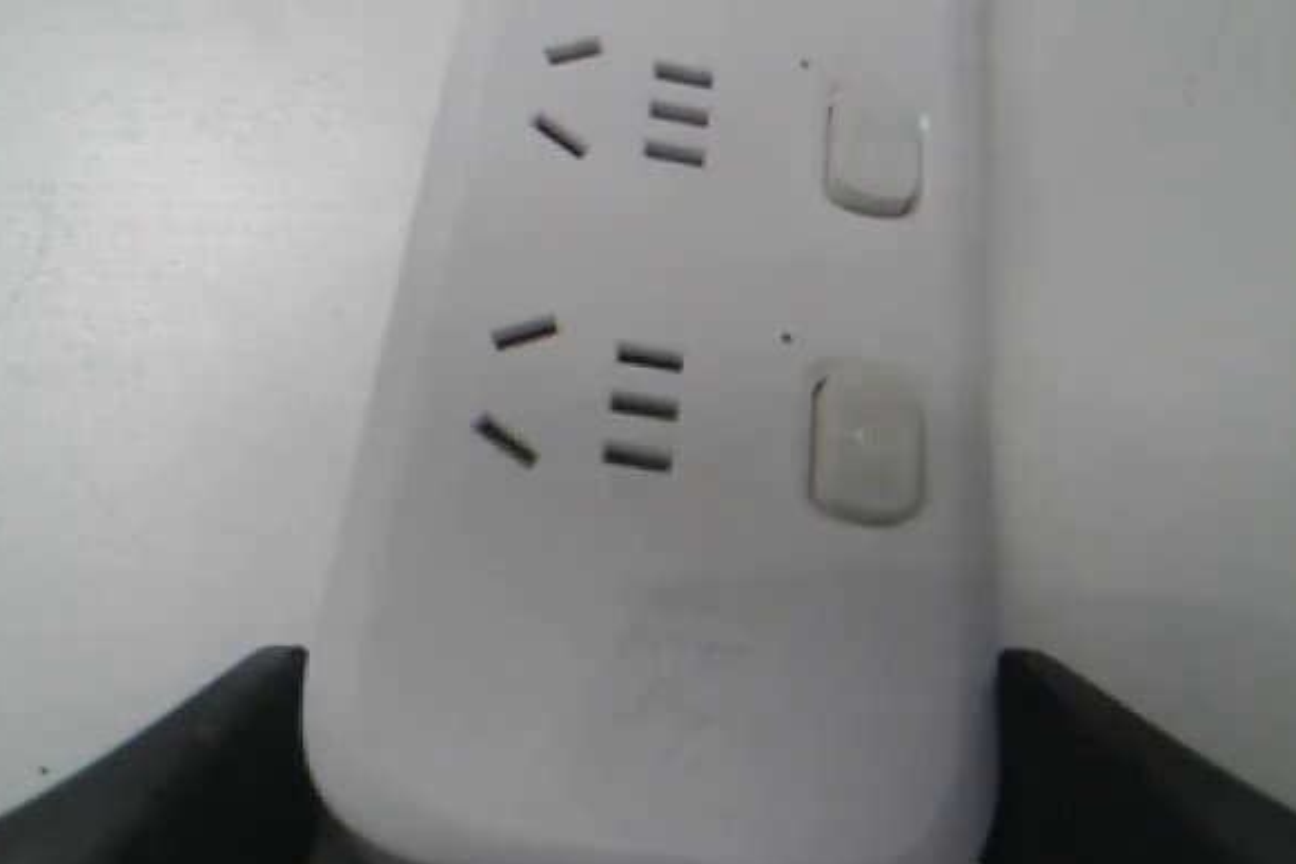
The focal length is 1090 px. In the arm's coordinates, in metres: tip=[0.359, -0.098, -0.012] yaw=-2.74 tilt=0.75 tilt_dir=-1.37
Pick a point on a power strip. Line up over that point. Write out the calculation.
Power strip: pixel (655, 644)
Going straight down, the gripper lands at: (659, 777)
Gap right in the image ≈ -0.006 m
Gap up in the image ≈ 0.008 m
Image right, in the arm's axes = (cos(yaw), sin(yaw)) = (cos(-2.74), sin(-2.74)) = (-0.920, -0.391)
Image up, in the arm's axes = (-sin(yaw), cos(yaw)) = (0.391, -0.920)
Move = gap right × image right + gap up × image up = -0.006 × (-0.920, -0.391) + 0.008 × (0.391, -0.920) = (0.009, -0.005) m
New position = tip + move = (0.359, -0.098) + (0.009, -0.005) = (0.368, -0.103) m
Distance to move = √(0.009² + (-0.005)²) = 0.010 m
Already lined up (within 0.02 m)? 0.010 < 0.02, so yes
